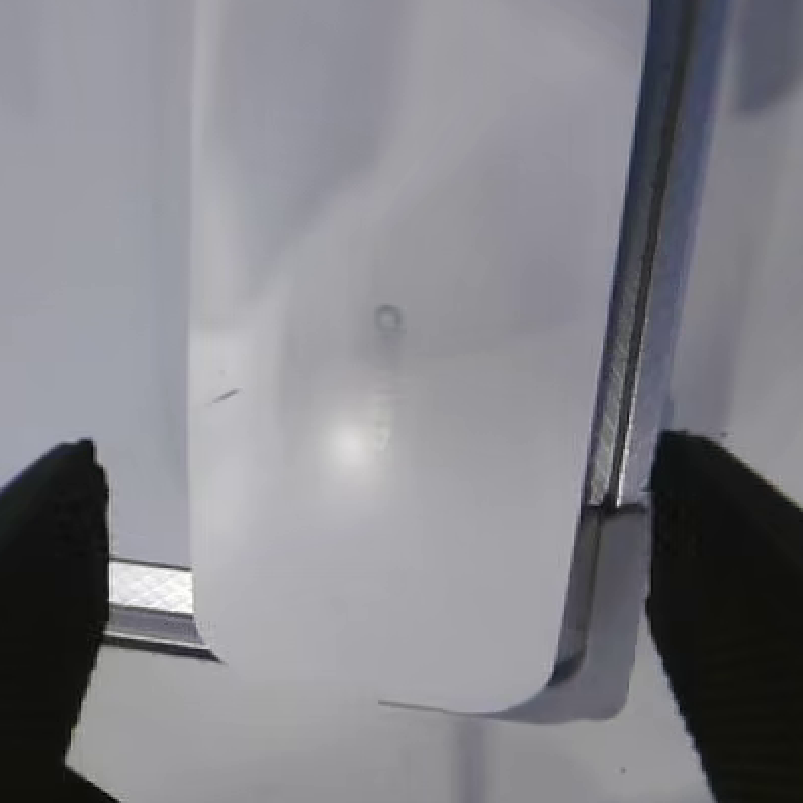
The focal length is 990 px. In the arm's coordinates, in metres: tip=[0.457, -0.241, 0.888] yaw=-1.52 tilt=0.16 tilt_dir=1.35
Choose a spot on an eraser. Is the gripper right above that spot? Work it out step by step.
Eraser: pixel (409, 290)
Spot straight below the gripper: (398, 399)
Offset right in the picture ≈ 0.001 m
Offset up in the picture ≈ 0.017 m
Picture right, in the arm's axes = (cos(yaw), sin(yaw)) = (cos(-1.52), sin(-1.52)) = (0.051, -0.999)
Picture up, in the arm's axes = (-sin(yaw), cos(yaw)) = (0.999, 0.051)
Move = offset right × picture right + offset up × picture up = 0.001 × (0.051, -0.999) + 0.017 × (0.999, 0.051) = (0.017, 0.000) m
Goal = tip + move = (0.457, -0.241) + (0.017, 0.000) = (0.474, -0.241) m
Length of the move = √(0.017² + 0.000²) = 0.017 m
Lined up (within 0.02 m)? 0.017 < 0.02, so yes
